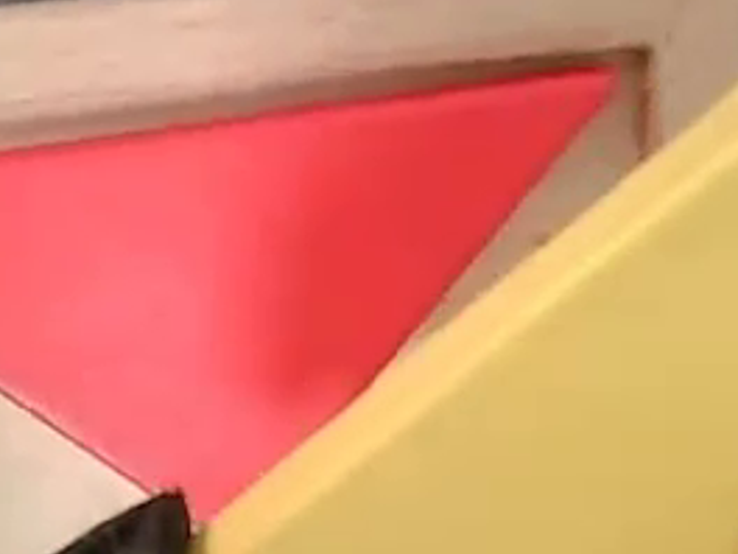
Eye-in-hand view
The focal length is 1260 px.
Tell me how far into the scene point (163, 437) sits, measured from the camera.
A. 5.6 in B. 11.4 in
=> A
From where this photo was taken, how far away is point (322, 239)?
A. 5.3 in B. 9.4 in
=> A
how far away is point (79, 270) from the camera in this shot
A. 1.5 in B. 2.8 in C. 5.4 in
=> C
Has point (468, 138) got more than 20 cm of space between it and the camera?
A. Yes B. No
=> B
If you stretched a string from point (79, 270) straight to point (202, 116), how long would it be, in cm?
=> 2.1 cm
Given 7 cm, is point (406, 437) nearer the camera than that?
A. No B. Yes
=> A
